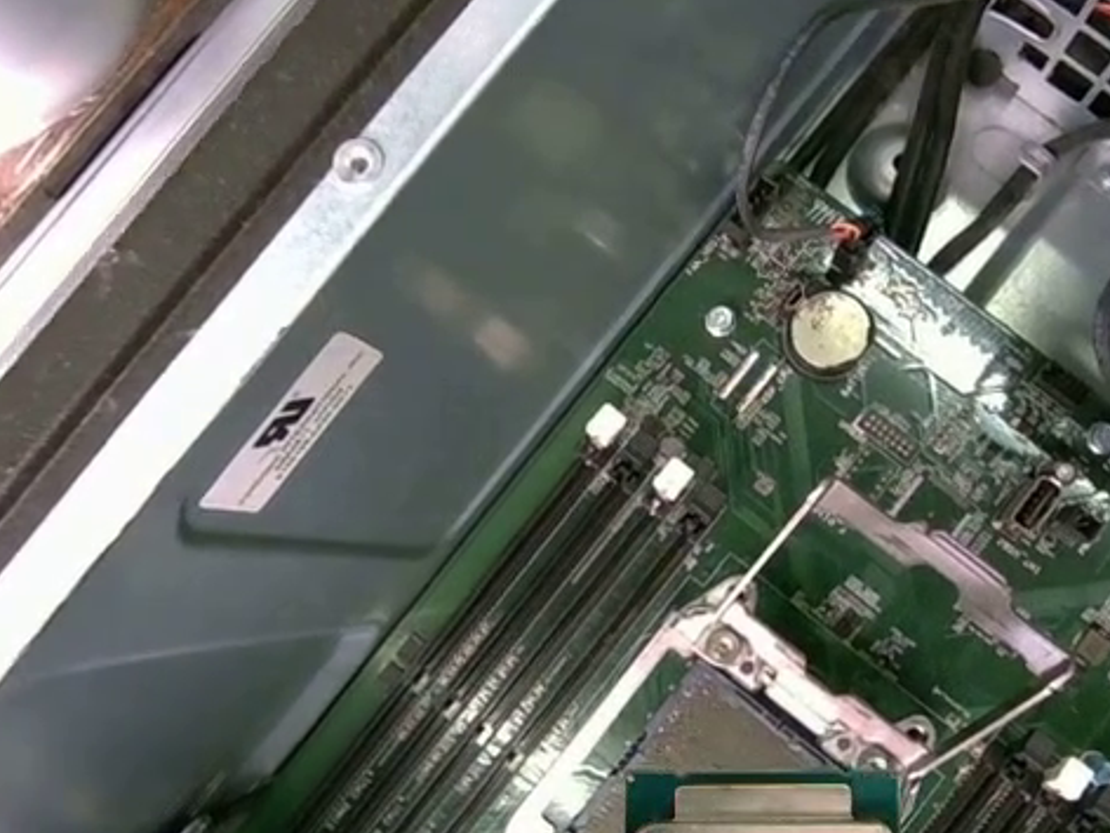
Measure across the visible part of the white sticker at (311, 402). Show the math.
Physical size: about 3.0 cm
Opposite edges: (225, 511), (360, 342)
Size in the image = sqrt((360 - 225)^2 + (511 - 342)^2) = 216 px
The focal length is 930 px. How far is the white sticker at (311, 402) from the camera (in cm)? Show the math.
Distance = focal length * physical size / size in the image = 930 * 3.0 / 216 = 12.9 cm
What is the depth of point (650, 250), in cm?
21.5
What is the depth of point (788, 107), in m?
0.229
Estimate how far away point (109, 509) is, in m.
0.090
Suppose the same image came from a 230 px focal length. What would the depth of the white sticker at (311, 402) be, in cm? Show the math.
Distance = focal length * physical size / size in the image = 230 * 3.0 / 216 = 3.2 cm
